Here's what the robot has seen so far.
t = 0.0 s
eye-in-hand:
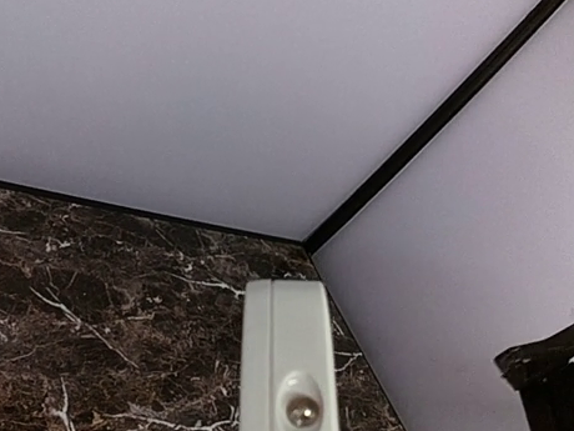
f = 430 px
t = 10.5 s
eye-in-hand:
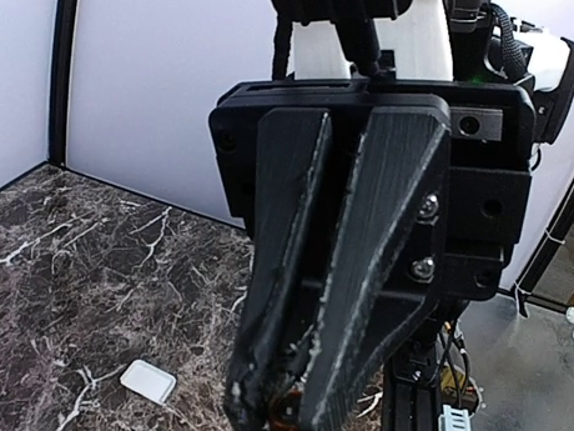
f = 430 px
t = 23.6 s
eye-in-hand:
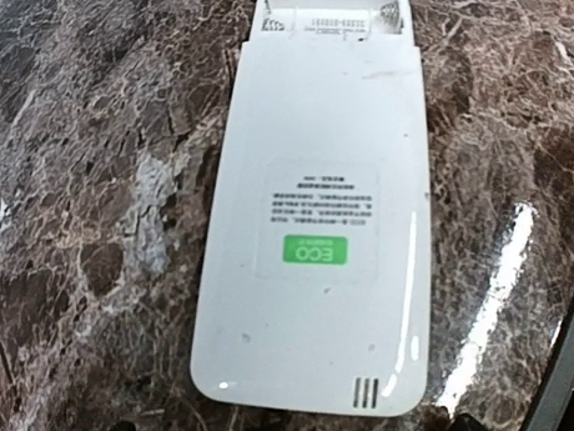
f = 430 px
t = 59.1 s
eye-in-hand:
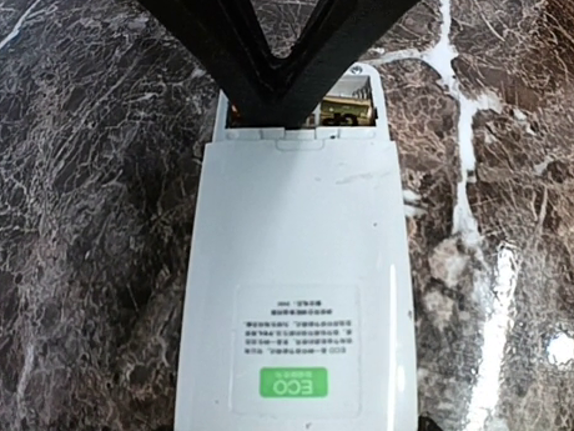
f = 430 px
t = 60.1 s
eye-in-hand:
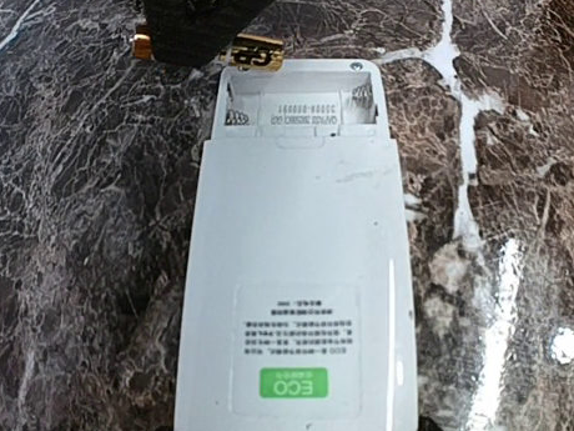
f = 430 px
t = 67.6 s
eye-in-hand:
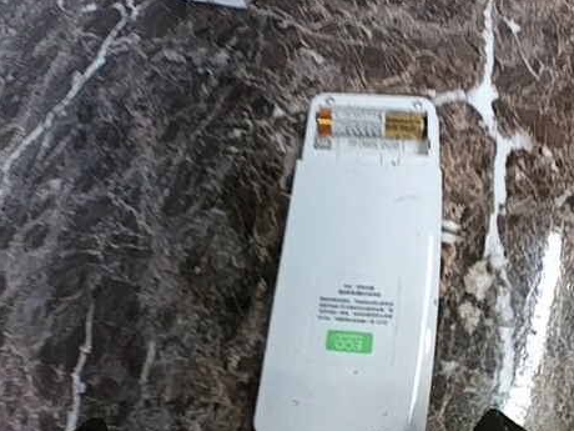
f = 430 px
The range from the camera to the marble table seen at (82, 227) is 18.8 centimeters.
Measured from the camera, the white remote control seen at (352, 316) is 13.4 centimeters away.
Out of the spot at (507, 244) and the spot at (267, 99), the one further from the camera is the spot at (267, 99).
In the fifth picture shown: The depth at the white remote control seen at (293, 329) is 9.3 centimeters.
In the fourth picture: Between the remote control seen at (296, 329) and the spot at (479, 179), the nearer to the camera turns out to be the remote control seen at (296, 329).
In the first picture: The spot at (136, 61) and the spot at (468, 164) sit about 68.8 centimeters from each other.
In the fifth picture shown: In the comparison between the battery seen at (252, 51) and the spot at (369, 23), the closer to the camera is the battery seen at (252, 51).
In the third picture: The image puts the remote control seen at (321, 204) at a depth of 10.3 centimeters.
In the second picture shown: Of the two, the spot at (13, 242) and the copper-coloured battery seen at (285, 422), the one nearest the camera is the copper-coloured battery seen at (285, 422).
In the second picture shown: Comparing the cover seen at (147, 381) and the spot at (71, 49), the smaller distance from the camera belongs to the cover seen at (147, 381).
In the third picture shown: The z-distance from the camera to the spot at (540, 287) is 10.7 centimeters.
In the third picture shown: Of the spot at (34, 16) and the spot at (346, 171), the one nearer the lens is the spot at (346, 171).
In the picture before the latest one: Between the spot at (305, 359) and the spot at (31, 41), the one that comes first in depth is the spot at (305, 359).
